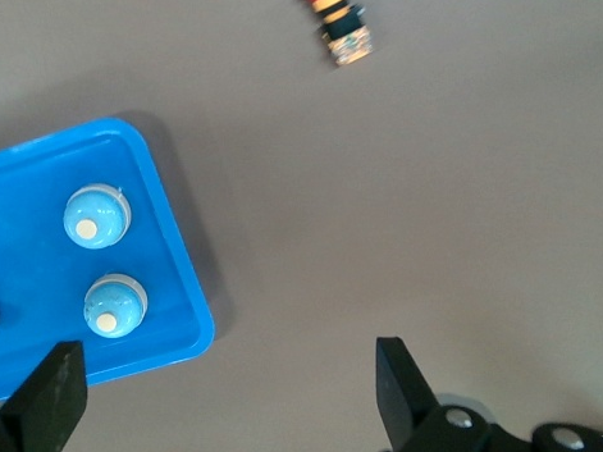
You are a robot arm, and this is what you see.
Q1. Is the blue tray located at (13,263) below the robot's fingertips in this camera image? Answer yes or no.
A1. No.

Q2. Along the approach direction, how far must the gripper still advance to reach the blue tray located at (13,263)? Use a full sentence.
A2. Projected onto the approach axis, the distance from the fingertips to the blue tray comes to 355 mm.

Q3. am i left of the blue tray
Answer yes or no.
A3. No.

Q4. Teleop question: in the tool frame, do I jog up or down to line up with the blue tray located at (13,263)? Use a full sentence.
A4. For pointing at the blue tray located at (13,263), the required vertical shift in the tool frame is down.

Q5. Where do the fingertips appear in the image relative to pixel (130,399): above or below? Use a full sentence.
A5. In the image, the fingertips are above pixel (130,399).

